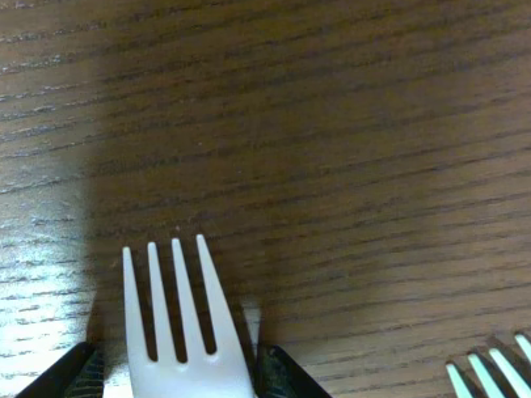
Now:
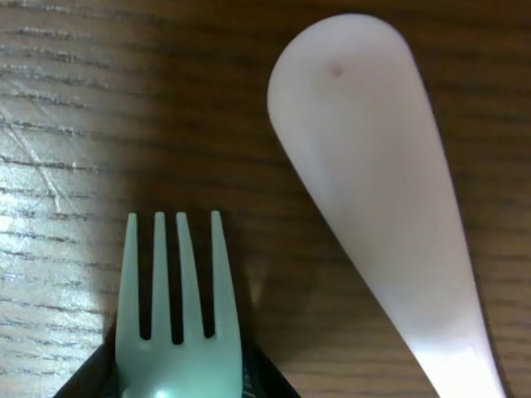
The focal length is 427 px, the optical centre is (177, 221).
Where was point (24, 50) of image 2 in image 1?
[366, 252]
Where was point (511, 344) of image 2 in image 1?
out of view
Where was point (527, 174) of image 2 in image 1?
out of view
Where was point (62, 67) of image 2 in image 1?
[396, 255]
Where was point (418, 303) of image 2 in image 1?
out of view
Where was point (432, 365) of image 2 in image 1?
out of view
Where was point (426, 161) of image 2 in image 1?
out of view
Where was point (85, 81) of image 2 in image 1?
[416, 260]
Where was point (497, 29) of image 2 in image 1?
out of view
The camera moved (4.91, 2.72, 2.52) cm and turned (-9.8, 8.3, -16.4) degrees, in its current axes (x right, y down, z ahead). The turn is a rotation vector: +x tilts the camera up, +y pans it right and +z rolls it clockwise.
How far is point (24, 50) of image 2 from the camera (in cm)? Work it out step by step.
In image 1: (366, 252)
Lens distortion: small
With the camera's turn undone = (366, 252) rotated by (9.8, -8.3, 16.4) degrees = (290, 221)
Parallax in x = 290 - 24 = 266 px
Pixels from centre = 290 - 177 = 113 px
Depth = (focal length * move right - pixels from centre * move ahead) / parallax = (427 * 4.91 - 113 * 2.52) / 266 = (2096.57 - 284.76) / 266 = 1811.81 / 266 = 6.8 cm
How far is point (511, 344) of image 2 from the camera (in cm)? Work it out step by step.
In image 1: out of view, so can't triangulate
Estimated depth: about 9.2 cm
